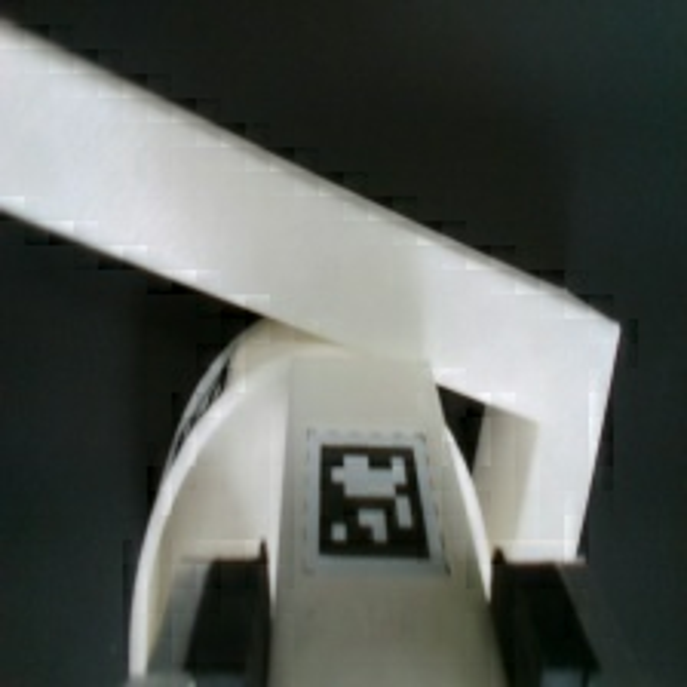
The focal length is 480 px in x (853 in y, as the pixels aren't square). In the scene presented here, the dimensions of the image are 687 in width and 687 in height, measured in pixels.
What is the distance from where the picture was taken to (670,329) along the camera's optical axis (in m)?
0.177

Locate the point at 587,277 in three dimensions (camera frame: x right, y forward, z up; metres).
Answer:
(0.082, 0.168, 0.012)

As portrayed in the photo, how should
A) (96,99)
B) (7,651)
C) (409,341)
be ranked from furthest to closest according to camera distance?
(7,651) > (409,341) > (96,99)

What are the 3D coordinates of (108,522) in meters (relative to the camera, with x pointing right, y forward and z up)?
(-0.075, 0.152, -0.032)

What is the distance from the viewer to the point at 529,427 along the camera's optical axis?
14.4cm

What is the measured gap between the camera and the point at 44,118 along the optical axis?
0.108 meters

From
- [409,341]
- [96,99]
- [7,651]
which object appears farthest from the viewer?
[7,651]

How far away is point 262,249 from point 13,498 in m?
0.093

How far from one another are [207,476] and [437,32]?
0.337ft

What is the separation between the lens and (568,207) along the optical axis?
163 mm

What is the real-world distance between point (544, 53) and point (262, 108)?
8.9 centimetres

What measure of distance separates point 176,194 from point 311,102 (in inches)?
1.86

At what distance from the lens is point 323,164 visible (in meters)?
0.148

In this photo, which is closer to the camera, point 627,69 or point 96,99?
point 96,99

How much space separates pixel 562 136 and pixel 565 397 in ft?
0.168

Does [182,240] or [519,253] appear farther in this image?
[519,253]

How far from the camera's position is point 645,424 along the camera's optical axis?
0.593ft

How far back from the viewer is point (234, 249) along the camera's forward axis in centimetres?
11.7

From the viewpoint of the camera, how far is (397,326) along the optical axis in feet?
0.417

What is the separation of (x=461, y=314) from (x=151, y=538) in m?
0.088

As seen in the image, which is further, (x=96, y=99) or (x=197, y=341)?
(x=197, y=341)

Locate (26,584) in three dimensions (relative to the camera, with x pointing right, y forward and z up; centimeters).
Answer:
(-10.0, 15.0, -4.3)

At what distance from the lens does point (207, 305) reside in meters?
0.147
